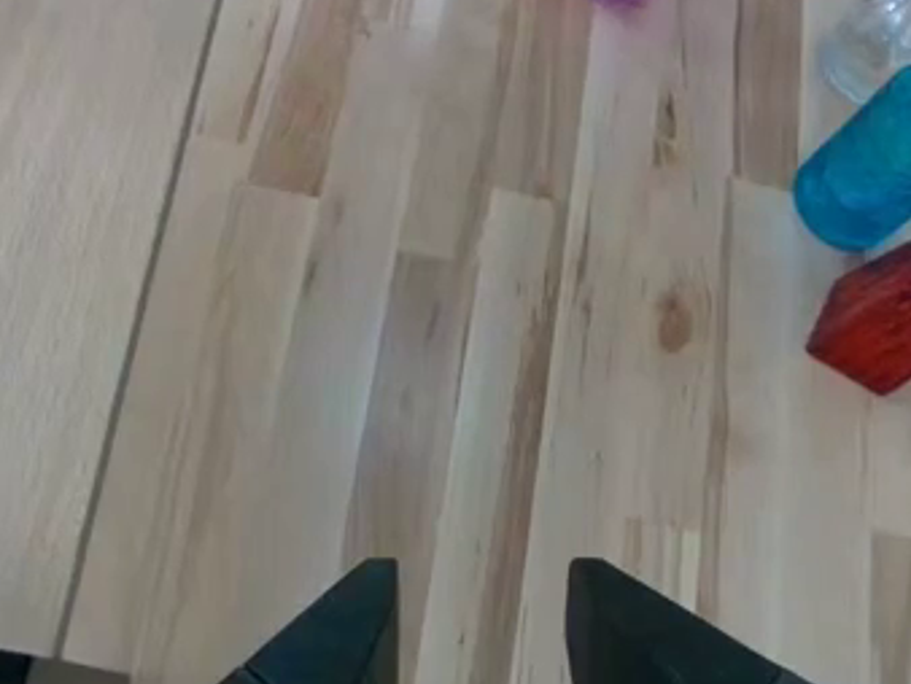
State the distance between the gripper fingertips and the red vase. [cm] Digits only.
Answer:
40.0
